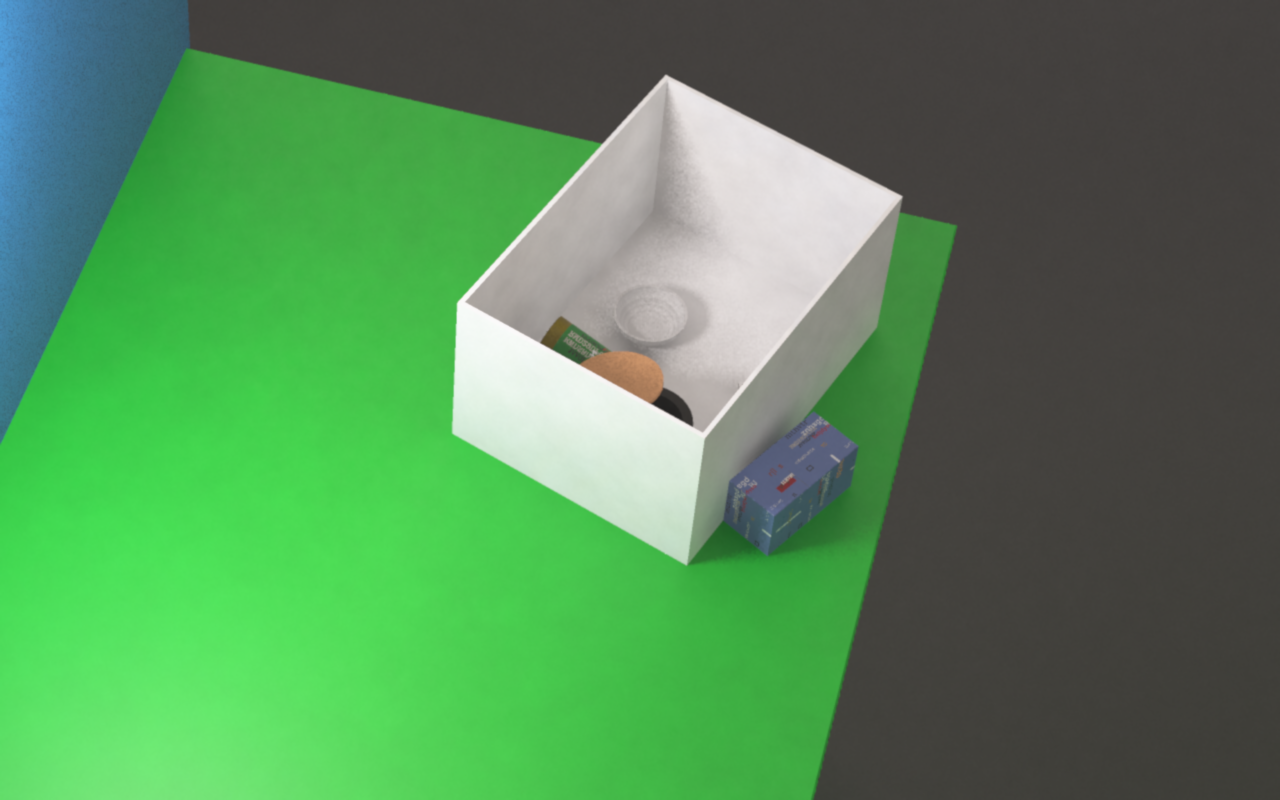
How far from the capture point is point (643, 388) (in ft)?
11.472

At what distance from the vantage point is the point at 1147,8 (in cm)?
502.0

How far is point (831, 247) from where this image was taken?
3.674 meters

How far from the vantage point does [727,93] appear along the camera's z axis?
15.915ft

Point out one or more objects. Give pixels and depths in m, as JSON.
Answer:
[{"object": "box", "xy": [790, 483], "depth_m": 3.497}]

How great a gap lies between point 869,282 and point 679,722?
0.546m

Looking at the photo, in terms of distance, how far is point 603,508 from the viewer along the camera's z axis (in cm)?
352.9

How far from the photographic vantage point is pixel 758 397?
344.1cm

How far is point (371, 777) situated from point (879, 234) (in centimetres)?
79.3

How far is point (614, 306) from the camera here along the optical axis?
144.96 inches

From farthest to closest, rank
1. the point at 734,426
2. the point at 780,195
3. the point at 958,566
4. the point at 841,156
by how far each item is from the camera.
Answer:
the point at 841,156 → the point at 958,566 → the point at 780,195 → the point at 734,426

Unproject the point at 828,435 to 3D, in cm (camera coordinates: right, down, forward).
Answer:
(20.0, 3.8, 354.0)

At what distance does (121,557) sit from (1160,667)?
146.5 centimetres

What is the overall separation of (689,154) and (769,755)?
2.357ft

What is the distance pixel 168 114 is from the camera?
3.855 meters

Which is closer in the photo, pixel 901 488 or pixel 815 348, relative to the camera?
pixel 815 348

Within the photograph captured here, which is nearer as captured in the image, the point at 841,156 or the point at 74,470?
the point at 74,470

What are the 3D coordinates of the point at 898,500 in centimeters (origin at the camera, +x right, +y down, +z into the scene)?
(34.2, 13.3, 441.5)
